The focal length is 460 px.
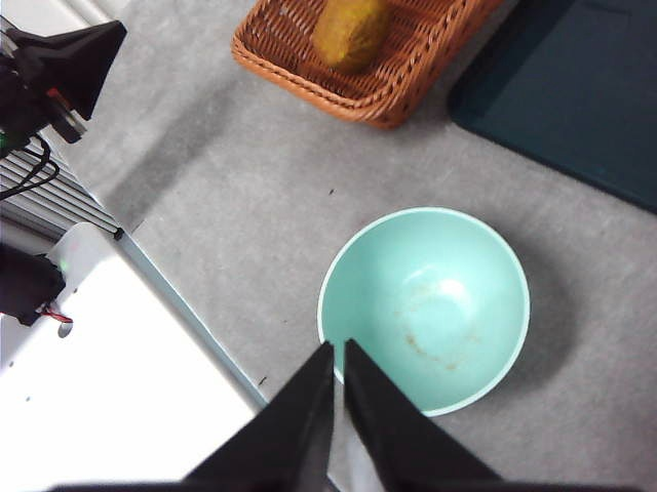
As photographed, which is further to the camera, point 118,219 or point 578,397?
point 118,219

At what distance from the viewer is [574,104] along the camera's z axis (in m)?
0.322

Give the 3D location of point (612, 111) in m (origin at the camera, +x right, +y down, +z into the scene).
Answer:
(0.183, -0.089, 0.309)

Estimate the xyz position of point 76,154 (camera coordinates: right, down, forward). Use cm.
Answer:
(-30.7, -10.7, 55.0)

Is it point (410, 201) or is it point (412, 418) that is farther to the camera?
point (410, 201)

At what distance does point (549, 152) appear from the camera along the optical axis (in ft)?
1.031

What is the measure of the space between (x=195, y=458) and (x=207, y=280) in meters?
0.138

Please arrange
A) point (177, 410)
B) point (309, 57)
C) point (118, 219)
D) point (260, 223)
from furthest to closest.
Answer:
point (118, 219), point (309, 57), point (260, 223), point (177, 410)

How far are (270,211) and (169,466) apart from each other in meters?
0.210

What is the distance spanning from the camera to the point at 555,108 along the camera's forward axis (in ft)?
1.069

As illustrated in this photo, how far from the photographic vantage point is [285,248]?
37.7 centimetres

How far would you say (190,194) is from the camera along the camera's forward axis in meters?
0.446

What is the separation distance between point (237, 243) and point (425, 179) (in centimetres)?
16.7

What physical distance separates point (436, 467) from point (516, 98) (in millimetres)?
329

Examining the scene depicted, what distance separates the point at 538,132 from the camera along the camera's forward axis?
0.324m

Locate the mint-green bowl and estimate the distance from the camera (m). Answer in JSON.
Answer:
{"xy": [423, 309], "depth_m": 0.311}

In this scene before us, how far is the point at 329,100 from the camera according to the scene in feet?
1.105

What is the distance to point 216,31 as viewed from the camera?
0.533m
